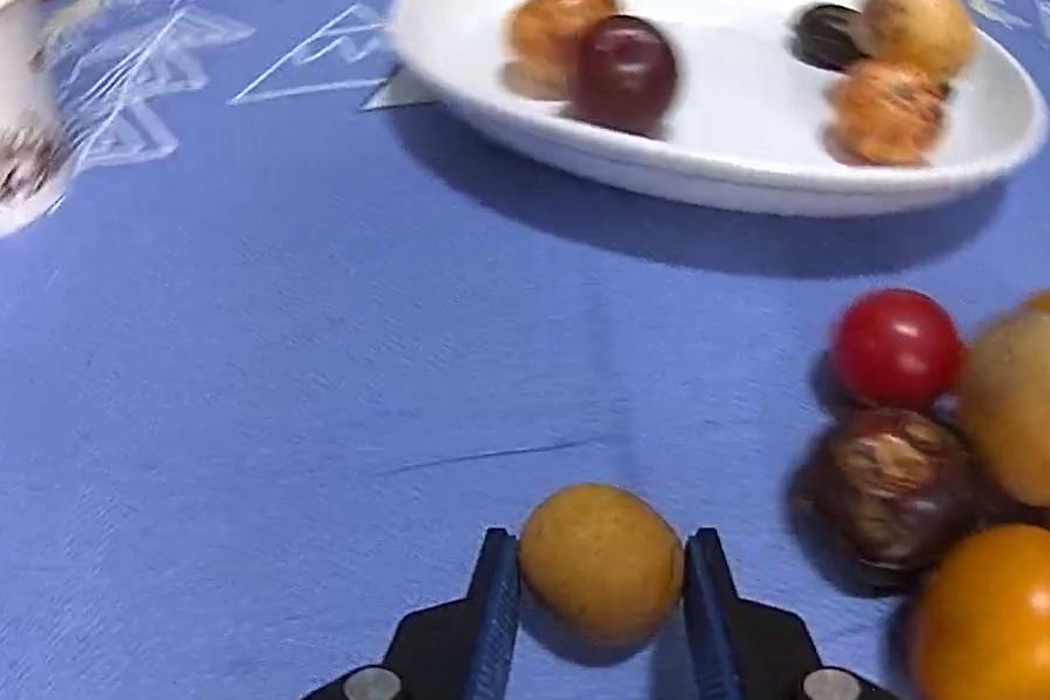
- If the paper cup had been mistakenly moved to exactly where the small yellow-brown fruit at (599, 557) is, which way would it need to go back in the image, left or right?
- Left.
- If the photo were flipped upside down, which of the small yellow-brown fruit at (599, 557) or the paper cup would end up nearer the top edge?
- The small yellow-brown fruit.
- Taking max over x of the image's centre point and the paper cup, which would be picked, the object or the centre?
- The centre.
- Moving straight at a fixed speed, which of the small yellow-brown fruit at (599, 557) or the paper cup would take the camera fewer seconds to touch?
- The small yellow-brown fruit.
- With image rows numbered from the top starting at zero, is the row number of the paper cup smaller than that of the small yellow-brown fruit at (599, 557)?
- Yes.
